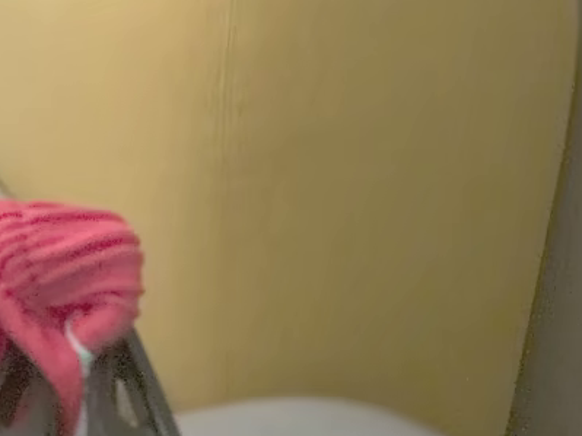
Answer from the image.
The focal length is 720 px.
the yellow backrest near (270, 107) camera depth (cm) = 47.4
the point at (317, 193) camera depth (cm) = 50.5
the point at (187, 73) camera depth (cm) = 48.4
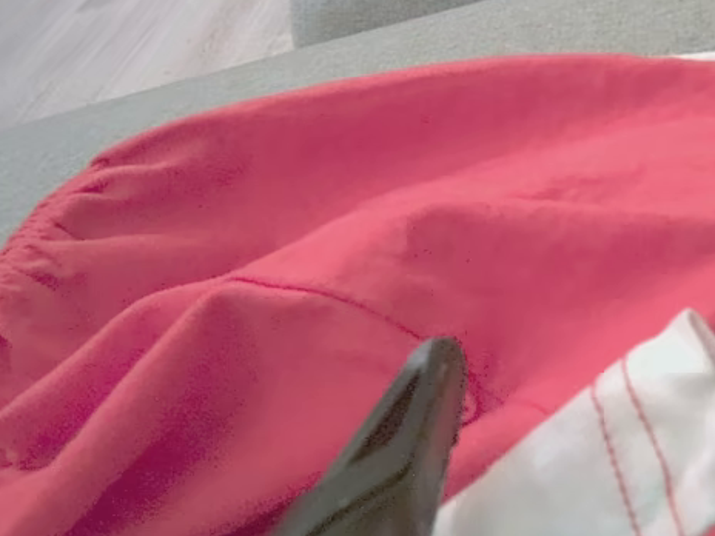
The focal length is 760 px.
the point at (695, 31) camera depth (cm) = 22.2
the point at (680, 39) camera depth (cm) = 22.1
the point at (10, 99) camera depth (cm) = 161.5
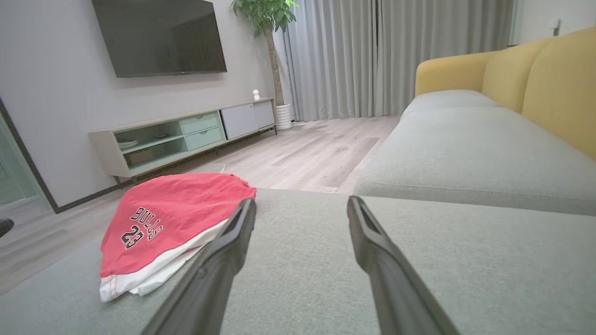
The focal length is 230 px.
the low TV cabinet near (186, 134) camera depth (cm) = 205.0
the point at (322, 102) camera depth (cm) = 381.6
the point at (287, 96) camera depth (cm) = 392.8
